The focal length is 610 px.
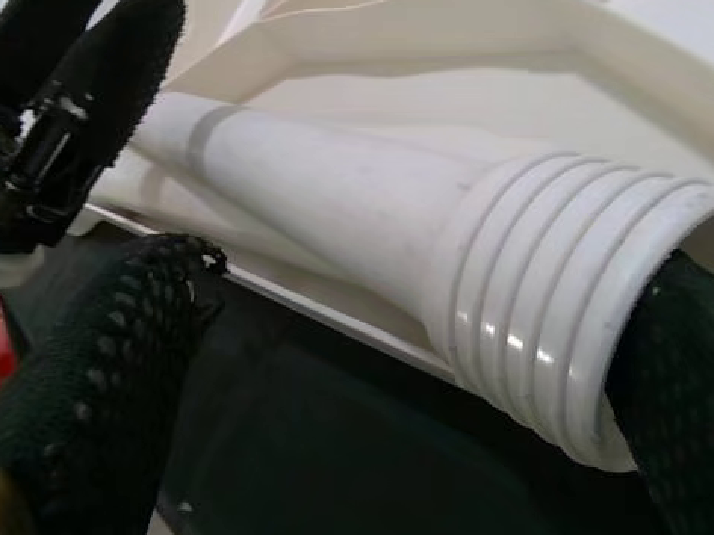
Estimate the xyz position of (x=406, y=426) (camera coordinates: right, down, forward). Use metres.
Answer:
(0.014, 0.047, 0.184)

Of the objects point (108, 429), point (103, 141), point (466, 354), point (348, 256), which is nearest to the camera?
point (108, 429)

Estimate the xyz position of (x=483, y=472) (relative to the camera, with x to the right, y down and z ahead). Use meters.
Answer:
(0.032, 0.052, 0.161)

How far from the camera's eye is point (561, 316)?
80mm

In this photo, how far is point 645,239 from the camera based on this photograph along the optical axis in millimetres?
74

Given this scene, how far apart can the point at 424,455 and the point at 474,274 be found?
100mm

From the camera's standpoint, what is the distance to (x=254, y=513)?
0.201m

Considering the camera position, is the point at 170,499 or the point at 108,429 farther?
the point at 170,499

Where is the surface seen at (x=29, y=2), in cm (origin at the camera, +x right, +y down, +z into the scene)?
(-11.7, -9.5, 21.0)

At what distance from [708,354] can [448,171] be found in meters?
0.049

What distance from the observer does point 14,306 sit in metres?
0.471

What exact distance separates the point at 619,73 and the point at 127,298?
0.148m

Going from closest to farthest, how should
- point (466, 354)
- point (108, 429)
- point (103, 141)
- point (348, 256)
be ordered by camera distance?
point (108, 429) < point (466, 354) < point (348, 256) < point (103, 141)

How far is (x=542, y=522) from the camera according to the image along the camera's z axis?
143 millimetres

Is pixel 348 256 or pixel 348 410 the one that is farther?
pixel 348 410

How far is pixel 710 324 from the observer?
0.067 meters

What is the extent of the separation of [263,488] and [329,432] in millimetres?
29

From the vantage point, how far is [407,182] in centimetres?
10.9

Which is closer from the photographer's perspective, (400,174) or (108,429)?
(108,429)

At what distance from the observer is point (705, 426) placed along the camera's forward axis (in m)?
0.067

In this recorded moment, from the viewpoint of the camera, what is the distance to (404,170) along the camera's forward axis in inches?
4.46

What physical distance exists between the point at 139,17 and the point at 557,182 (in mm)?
144

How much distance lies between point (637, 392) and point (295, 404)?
15.4 cm
